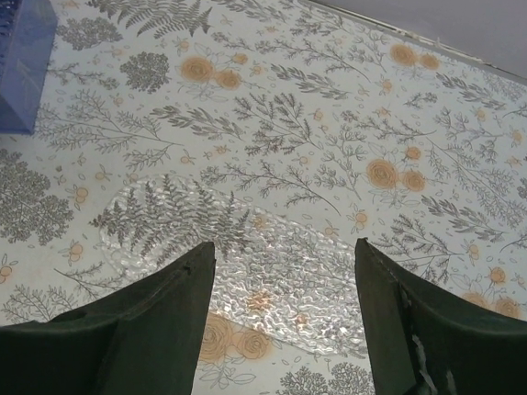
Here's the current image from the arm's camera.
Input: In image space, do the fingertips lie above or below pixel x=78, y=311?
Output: above
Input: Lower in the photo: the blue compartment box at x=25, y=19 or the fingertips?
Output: the fingertips
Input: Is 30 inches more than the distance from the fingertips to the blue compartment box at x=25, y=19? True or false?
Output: true
